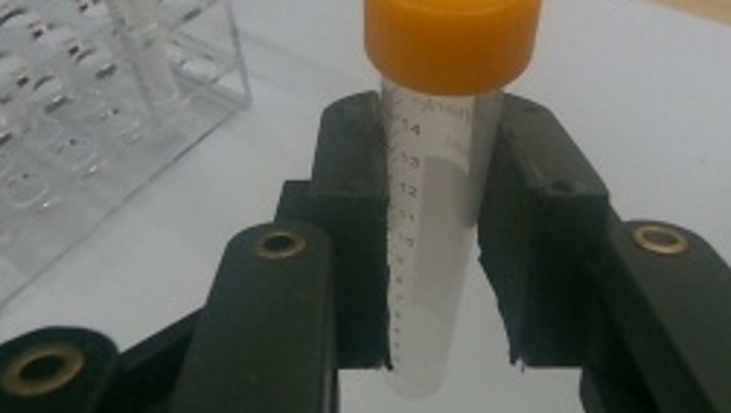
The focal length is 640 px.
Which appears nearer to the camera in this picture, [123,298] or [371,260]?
[371,260]

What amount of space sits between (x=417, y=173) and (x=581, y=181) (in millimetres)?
20

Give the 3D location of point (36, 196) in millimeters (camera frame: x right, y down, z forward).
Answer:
(-130, -4, 254)

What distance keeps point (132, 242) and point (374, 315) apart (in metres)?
0.221

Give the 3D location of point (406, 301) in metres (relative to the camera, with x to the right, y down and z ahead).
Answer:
(0.007, 0.015, 0.102)

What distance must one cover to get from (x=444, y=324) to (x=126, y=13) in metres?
0.208

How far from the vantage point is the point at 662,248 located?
72 mm

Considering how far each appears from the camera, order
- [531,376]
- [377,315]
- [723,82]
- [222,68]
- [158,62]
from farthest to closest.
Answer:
[723,82], [222,68], [158,62], [531,376], [377,315]

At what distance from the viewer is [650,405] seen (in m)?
0.068

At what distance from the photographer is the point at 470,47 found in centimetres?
6.0

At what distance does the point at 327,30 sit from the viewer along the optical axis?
1.228 ft

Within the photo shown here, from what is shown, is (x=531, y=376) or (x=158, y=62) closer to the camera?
(x=531, y=376)

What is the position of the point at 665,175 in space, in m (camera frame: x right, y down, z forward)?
(0.138, -0.014, 0.287)

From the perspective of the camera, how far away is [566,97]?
32.5cm

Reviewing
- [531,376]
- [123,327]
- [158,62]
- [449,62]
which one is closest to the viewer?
[449,62]

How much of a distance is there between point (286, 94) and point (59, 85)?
0.121 meters

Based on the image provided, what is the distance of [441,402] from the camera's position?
0.226 metres

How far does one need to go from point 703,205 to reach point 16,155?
11.02 inches

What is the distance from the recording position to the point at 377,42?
6.5cm

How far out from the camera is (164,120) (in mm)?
293

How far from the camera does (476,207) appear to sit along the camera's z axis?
9.0 centimetres

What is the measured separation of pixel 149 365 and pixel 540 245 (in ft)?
0.152

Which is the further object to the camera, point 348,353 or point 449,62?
point 348,353
